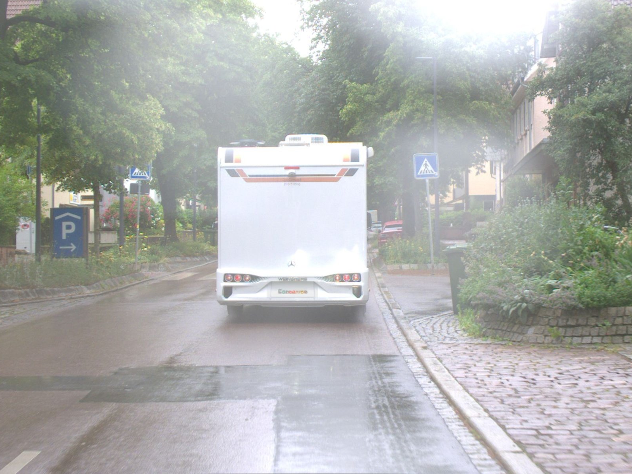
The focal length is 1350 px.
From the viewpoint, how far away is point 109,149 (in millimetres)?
33918

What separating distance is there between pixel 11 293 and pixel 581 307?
1320 centimetres

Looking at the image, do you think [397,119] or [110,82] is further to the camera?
[397,119]

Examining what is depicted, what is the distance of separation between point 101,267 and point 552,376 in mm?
19553

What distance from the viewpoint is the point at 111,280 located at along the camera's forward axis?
31.0 m

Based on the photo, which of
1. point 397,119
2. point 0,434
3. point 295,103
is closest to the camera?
point 0,434

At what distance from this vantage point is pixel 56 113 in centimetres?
3386

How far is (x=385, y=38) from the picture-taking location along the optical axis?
44.5m

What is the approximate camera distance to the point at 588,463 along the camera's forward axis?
328 inches

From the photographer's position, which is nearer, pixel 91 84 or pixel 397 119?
pixel 91 84

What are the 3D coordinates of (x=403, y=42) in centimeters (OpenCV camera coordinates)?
(279, -617, 4328)

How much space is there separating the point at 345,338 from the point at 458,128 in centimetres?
2351

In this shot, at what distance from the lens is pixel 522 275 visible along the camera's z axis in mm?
16868

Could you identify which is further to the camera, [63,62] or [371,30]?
[371,30]

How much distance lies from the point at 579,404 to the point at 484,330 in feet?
19.5

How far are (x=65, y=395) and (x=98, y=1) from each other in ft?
52.6

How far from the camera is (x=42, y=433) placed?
32.3ft

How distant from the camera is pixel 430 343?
16502 millimetres

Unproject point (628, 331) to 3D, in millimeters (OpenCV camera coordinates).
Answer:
(3416, 1023, 14829)

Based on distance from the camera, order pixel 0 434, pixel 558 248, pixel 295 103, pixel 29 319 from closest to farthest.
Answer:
pixel 0 434
pixel 558 248
pixel 29 319
pixel 295 103

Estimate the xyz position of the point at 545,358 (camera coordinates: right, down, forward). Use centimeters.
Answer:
(241, 127, 1430)

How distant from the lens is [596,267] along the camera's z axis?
1671 centimetres

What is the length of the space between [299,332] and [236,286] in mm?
1117
